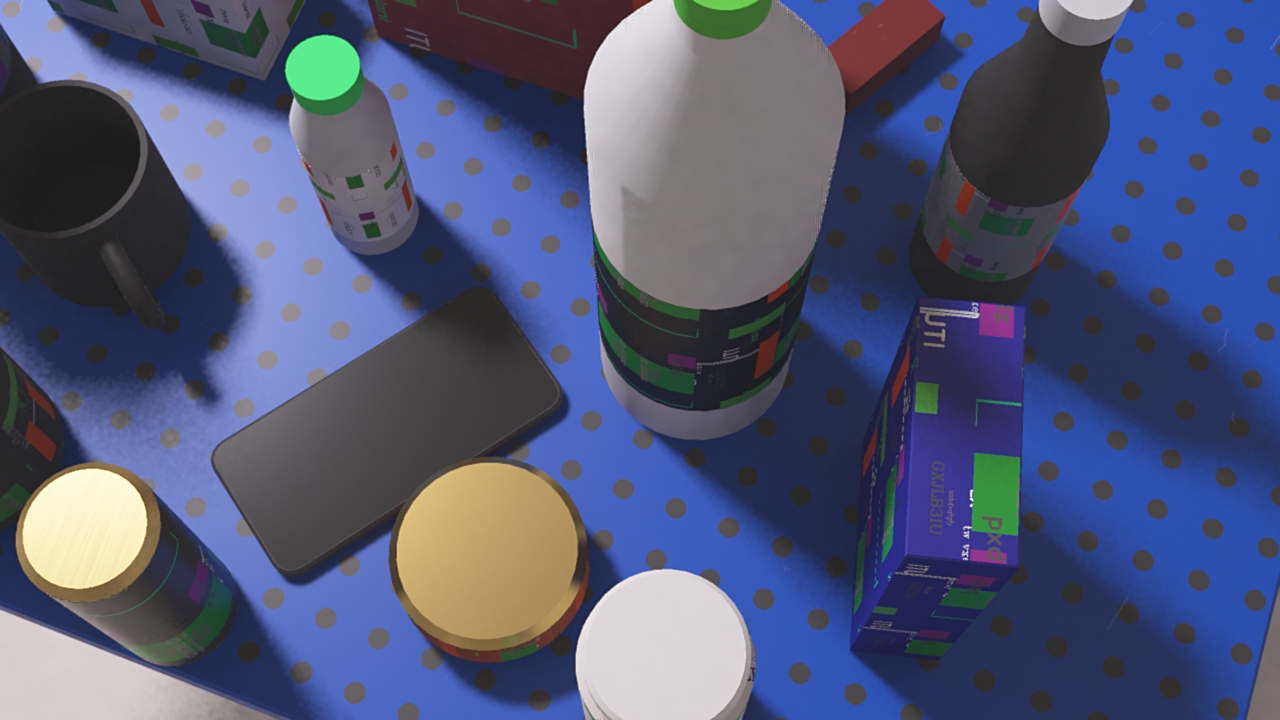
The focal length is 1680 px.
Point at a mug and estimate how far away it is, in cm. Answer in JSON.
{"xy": [76, 182], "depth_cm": 80.9}
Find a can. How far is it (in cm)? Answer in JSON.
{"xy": [489, 559], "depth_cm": 71.0}
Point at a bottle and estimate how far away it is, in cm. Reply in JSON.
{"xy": [350, 147], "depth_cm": 70.6}
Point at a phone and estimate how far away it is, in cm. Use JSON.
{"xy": [384, 429], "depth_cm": 75.9}
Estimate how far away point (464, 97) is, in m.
0.83
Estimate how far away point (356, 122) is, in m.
0.70
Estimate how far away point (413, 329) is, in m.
0.78
